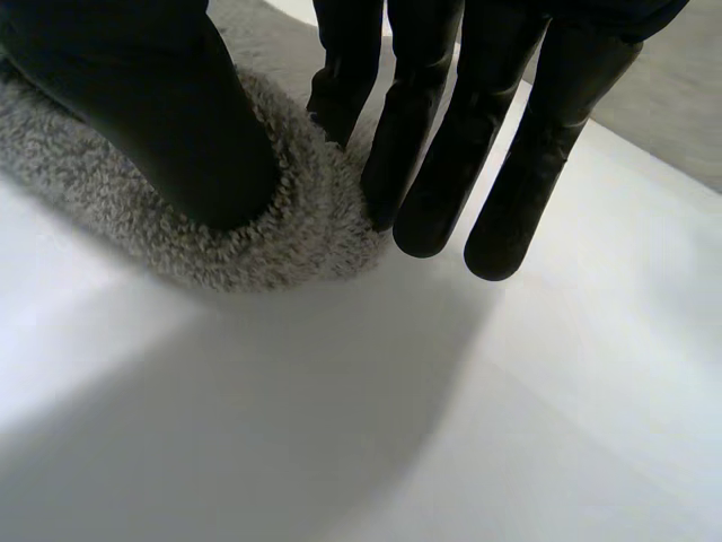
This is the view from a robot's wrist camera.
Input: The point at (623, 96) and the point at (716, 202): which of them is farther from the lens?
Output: The point at (623, 96)
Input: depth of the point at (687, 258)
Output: 28.2 cm
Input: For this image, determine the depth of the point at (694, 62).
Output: 50.0 cm
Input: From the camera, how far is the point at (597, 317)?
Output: 18.5 cm
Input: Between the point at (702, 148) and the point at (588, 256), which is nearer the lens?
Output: The point at (588, 256)
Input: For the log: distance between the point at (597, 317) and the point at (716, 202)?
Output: 39.0 cm
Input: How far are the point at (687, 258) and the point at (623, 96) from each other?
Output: 35.6 cm
